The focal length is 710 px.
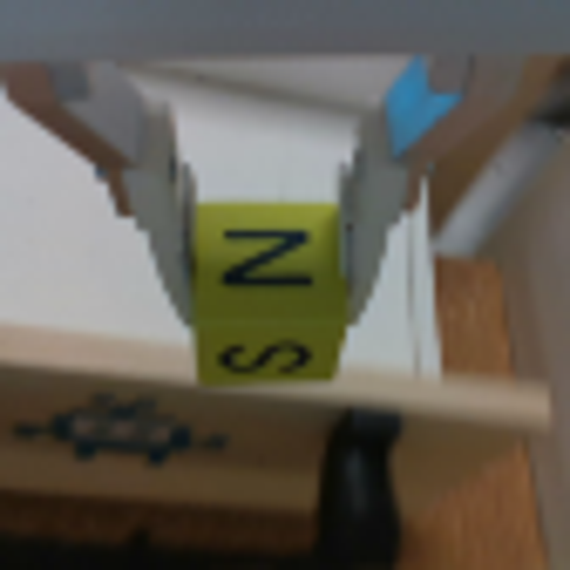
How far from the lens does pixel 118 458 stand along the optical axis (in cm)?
33.3

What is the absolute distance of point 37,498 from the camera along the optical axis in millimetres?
396

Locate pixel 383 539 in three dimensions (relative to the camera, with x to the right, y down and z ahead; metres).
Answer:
(0.034, 0.095, 0.269)

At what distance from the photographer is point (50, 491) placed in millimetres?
379

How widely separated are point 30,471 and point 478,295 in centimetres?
33.5

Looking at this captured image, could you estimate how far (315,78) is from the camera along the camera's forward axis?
481mm

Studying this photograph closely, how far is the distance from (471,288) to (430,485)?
8.57 inches

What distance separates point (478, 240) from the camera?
27.04 inches

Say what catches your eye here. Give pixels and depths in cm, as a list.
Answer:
- black handle [356, 485]: 27.6 cm

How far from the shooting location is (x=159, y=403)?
0.282 meters

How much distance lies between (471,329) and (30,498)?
31.0 cm

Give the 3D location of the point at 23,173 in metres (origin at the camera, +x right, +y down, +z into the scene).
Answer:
(-0.148, -0.063, 0.398)

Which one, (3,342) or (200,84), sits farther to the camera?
(200,84)

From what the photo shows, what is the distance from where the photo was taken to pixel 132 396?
0.906ft

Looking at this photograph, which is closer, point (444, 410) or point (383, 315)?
point (444, 410)

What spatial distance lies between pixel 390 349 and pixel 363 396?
0.116 metres

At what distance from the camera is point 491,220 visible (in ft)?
2.297

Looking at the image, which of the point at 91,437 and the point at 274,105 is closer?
the point at 91,437
